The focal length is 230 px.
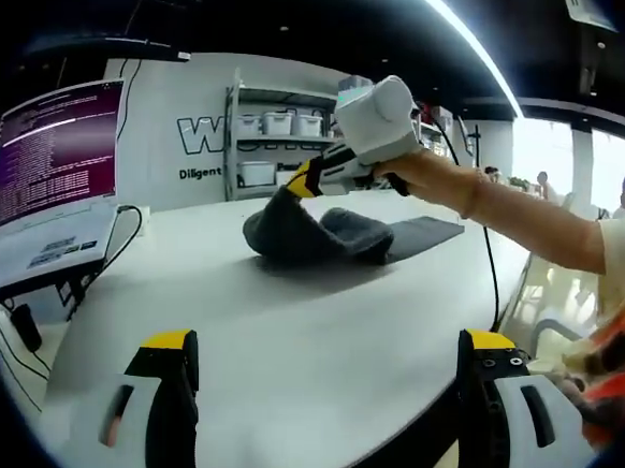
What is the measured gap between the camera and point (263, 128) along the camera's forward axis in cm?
224.1

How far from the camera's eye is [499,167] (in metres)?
4.125

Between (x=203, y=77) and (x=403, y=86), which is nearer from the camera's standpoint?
(x=403, y=86)

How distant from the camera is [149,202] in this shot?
2.122 m

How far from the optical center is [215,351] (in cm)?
19.1

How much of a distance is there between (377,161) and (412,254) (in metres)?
0.263

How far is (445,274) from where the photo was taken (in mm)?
334

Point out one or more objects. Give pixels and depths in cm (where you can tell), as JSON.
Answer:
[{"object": "long bright light strip", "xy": [461, 29]}, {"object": "screen", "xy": [58, 148]}, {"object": "big white desk", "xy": [300, 331], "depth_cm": 22.8}, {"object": "black cable", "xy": [140, 224]}, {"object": "shelf", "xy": [273, 139]}]

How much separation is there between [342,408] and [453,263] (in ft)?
1.147

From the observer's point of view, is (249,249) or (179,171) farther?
(179,171)

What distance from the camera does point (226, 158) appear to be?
2.505 metres

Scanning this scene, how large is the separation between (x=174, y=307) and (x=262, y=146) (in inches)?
109.66

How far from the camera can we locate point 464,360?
74 mm

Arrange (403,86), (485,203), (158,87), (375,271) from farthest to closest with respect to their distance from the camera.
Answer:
(158,87)
(375,271)
(485,203)
(403,86)

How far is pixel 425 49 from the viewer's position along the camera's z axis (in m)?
2.157

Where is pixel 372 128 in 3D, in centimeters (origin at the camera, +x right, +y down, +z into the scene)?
(5.2, -9.5, 18.3)

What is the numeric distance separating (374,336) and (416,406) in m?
0.094

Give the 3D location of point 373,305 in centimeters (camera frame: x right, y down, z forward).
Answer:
(7.5, 9.0, 27.0)
